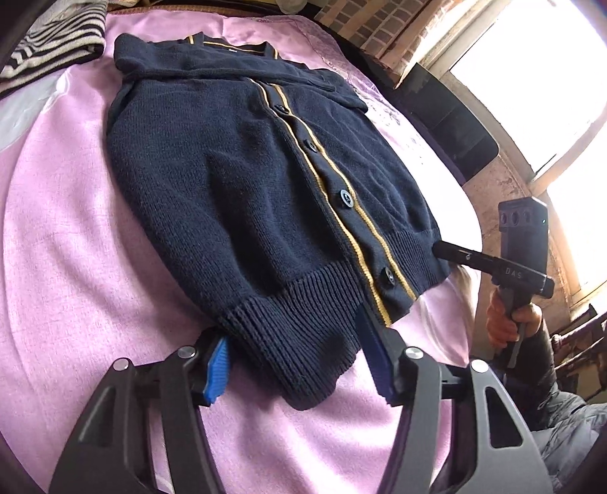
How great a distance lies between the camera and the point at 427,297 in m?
0.176

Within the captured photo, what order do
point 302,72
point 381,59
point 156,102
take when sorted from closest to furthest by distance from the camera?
point 156,102
point 302,72
point 381,59

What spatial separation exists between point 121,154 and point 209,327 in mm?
117

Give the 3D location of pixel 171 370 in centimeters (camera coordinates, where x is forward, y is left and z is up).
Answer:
(6.0, 4.3, -4.0)

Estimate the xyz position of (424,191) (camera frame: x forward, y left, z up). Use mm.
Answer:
(297, -174, 80)

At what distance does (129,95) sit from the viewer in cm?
12.3

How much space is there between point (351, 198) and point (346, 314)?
0.086 m

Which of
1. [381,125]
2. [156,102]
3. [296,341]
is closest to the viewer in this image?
[296,341]

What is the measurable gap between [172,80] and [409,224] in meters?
0.269

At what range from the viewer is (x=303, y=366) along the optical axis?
96 millimetres

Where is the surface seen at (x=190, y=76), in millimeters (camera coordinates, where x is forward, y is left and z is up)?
(160, 108, 165)

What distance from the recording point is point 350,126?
0.270 meters

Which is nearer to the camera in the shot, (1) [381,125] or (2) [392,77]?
(1) [381,125]

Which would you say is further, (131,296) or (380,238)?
(380,238)

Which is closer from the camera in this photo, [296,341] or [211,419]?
[211,419]

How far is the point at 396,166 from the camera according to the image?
266 millimetres

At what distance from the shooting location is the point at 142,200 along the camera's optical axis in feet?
0.321

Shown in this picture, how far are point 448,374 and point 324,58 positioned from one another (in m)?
0.643

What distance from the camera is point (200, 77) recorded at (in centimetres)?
16.9

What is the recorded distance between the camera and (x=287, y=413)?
8.9 centimetres

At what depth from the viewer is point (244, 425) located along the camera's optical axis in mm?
76

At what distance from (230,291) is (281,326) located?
0.028 metres

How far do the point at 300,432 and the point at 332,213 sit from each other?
13.1 centimetres
